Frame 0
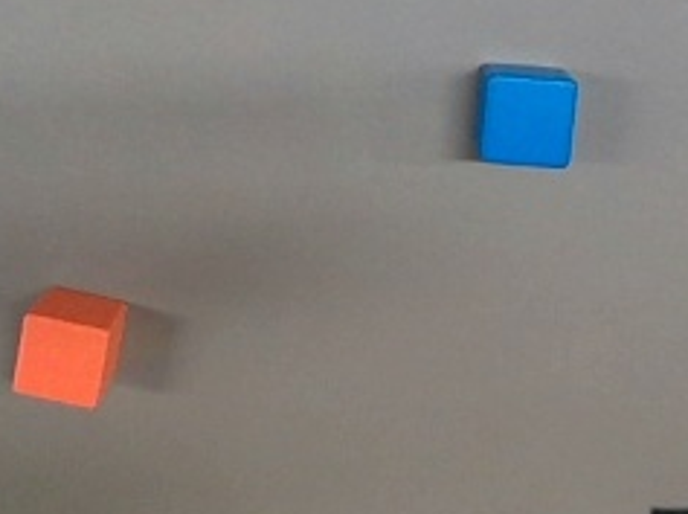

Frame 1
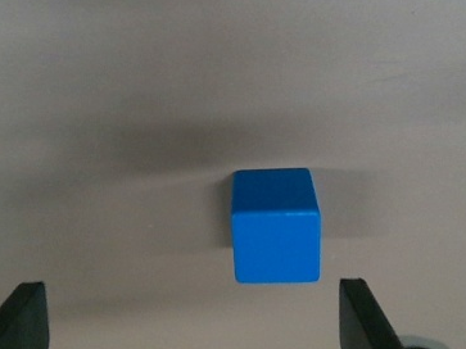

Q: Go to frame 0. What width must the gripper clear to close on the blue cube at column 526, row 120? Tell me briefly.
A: The blue cube at column 526, row 120 is approximately 5.4 cm in width.
